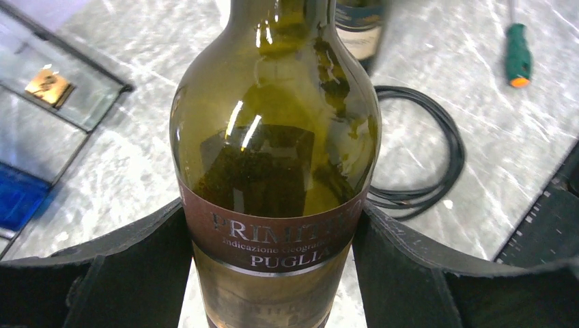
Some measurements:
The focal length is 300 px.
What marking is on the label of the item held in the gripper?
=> The label is a dark brownish band with pale lettering, including what looks like "PRIMITIVO" and "PUGLIA", partly cut off by the curve.
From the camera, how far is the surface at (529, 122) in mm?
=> 365 millimeters
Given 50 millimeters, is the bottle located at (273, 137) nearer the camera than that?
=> no
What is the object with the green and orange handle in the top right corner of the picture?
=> It looks like a screwdriver.
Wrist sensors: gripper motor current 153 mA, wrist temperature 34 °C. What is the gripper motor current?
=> 153 mA
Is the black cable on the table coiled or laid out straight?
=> The black cable is curved round in a loose coil.
